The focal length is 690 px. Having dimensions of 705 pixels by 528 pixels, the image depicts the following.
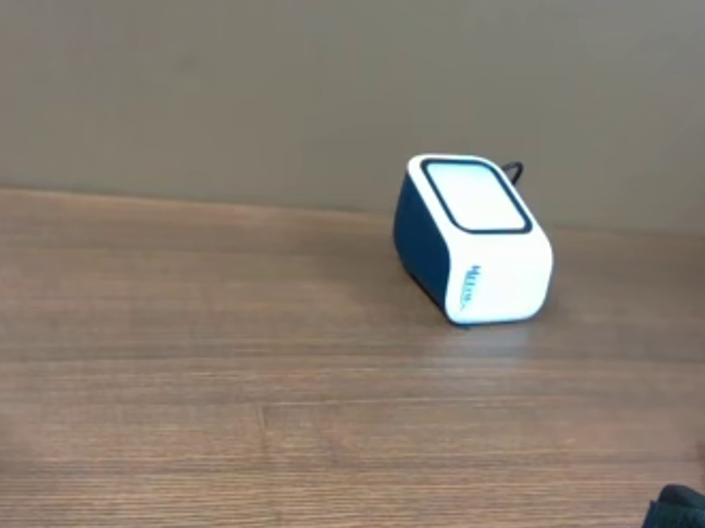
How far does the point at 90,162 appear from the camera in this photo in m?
0.580

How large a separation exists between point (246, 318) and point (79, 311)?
10.8 cm

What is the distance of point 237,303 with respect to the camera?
47.9 centimetres

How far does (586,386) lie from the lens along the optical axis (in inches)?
18.50

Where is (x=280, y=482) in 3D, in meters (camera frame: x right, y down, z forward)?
(-0.036, 0.108, 0.339)

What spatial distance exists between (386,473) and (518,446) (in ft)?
0.287

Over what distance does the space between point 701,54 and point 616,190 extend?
0.473 feet

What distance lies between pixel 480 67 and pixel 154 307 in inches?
14.10

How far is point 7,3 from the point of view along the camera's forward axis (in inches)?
19.99

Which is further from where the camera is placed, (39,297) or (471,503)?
(39,297)

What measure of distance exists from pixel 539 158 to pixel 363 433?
396 millimetres

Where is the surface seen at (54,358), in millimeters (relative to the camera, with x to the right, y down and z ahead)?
(-173, 55, 388)

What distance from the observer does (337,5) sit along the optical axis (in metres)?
0.567

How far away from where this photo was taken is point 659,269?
0.669 metres

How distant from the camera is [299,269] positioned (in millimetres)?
538

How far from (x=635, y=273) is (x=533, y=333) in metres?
0.189

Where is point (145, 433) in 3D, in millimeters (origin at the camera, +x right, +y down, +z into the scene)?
(-107, 88, 350)

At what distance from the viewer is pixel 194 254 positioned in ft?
1.731

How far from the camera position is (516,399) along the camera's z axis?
44.1cm

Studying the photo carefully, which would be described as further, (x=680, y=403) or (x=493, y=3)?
(x=493, y=3)

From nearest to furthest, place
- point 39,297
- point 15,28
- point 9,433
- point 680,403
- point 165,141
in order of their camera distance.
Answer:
point 9,433, point 39,297, point 680,403, point 15,28, point 165,141

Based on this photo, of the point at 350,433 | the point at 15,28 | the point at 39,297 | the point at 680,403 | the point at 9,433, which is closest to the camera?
the point at 9,433

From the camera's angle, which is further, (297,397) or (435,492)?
(297,397)
